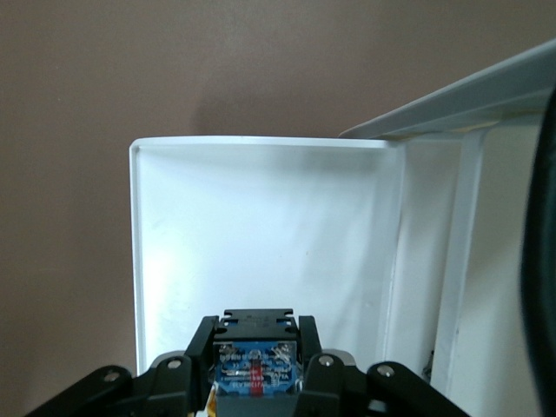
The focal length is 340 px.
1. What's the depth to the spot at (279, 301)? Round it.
~28 centimeters
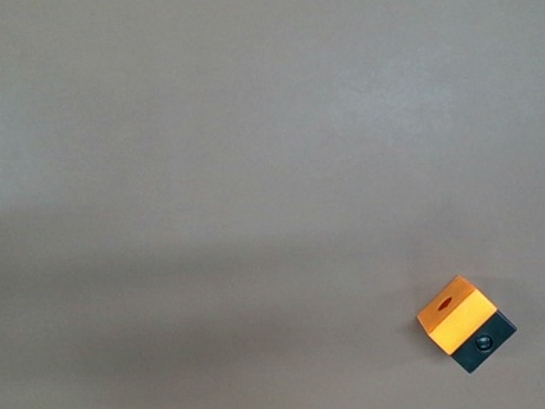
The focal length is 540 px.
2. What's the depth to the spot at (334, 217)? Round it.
~63 centimeters
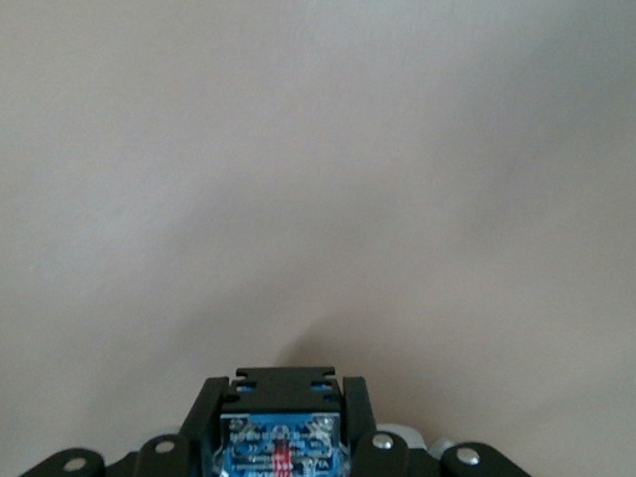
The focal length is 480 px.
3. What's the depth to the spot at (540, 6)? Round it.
~29 centimeters
